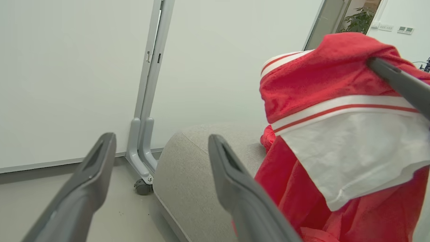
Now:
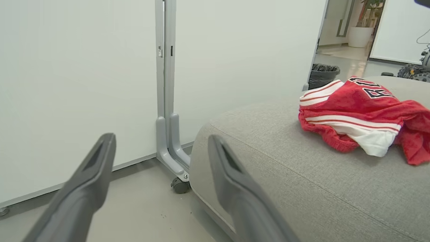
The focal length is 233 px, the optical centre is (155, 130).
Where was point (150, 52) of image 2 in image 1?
[139, 55]
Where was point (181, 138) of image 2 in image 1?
[152, 142]
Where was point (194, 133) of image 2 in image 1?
[165, 140]
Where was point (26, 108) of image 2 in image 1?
[4, 82]
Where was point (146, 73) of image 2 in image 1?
[130, 73]
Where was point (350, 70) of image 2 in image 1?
hidden
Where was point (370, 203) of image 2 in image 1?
hidden
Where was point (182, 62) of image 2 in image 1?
[166, 70]
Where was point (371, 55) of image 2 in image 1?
hidden
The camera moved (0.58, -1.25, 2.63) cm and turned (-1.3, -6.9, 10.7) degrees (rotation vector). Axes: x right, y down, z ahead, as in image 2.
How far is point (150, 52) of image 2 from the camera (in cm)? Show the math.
In image 1: (139, 55)
Lens distortion: small
With the camera's turn undone = (139, 55) rotated by (1.3, 6.9, -10.7) degrees = (153, 51)
Shift in x = 153 − 150 = 3 px, too small to triangulate
Depth ≈ 78.9 cm
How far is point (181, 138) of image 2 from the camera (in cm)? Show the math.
In image 1: (152, 142)
Lens distortion: small
With the camera's turn undone = (152, 142) rotated by (1.3, 6.9, -10.7) degrees = (182, 135)
Shift in y = 135 − 138 = -3 px, too small to triangulate
Depth ≈ 101.4 cm
